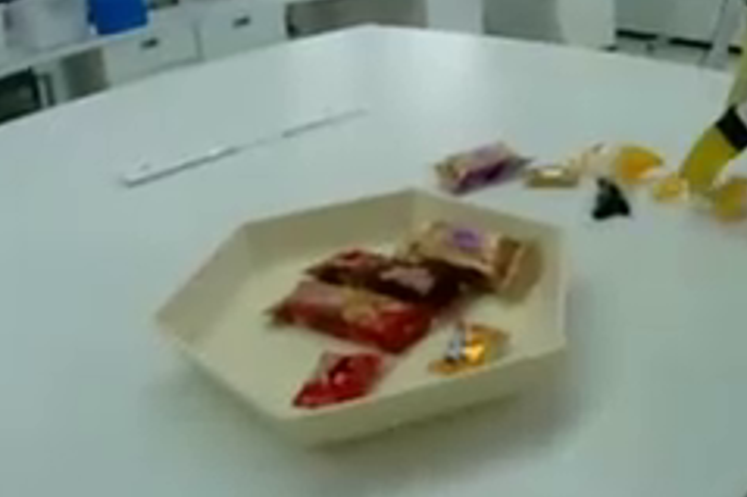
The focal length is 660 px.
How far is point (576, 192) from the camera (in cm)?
48.7
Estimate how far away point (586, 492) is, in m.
0.234
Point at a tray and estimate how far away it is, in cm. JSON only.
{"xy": [214, 314], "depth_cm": 35.2}
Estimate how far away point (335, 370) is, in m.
0.301
